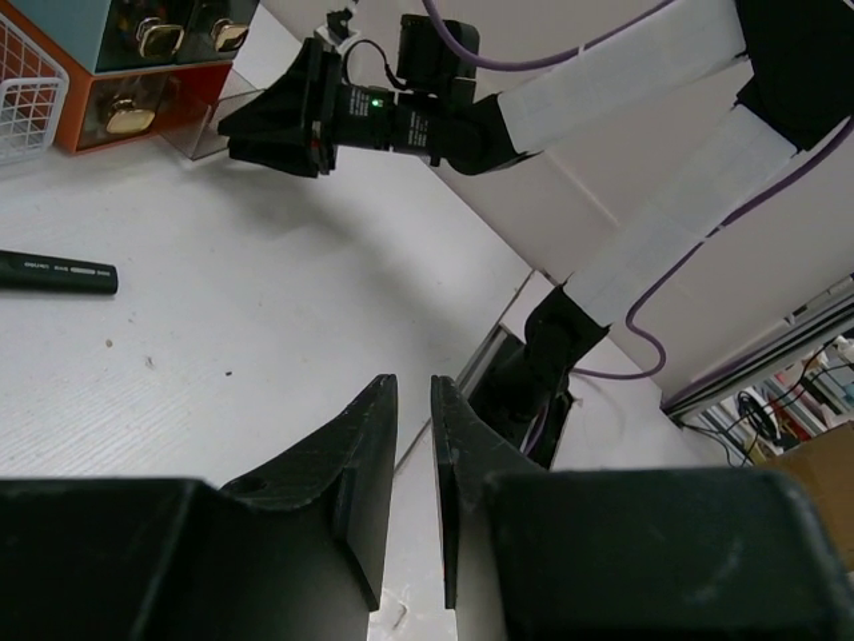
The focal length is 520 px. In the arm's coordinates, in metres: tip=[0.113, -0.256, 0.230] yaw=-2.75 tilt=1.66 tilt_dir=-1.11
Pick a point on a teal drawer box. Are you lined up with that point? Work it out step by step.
Teal drawer box: pixel (111, 36)
Going straight down, the gripper lands at: (181, 606)
Offset right in the image ≈ -0.182 m
Offset up in the image ≈ 0.302 m
Image right, in the arm's axes = (cos(yaw), sin(yaw)) = (cos(-2.75), sin(-2.75)) = (-0.924, -0.382)
Image up, in the arm's axes = (-sin(yaw), cos(yaw)) = (0.382, -0.924)
Move = offset right × image right + offset up × image up = -0.182 × (-0.924, -0.382) + 0.302 × (0.382, -0.924) = (0.284, -0.210) m
Target = tip + move = (0.113, -0.256) + (0.284, -0.210) = (0.397, -0.466) m
Distance to move = √(0.284² + (-0.210)²) = 0.353 m
Lined up (within 0.02 m)? 0.353 ≥ 0.02, so no
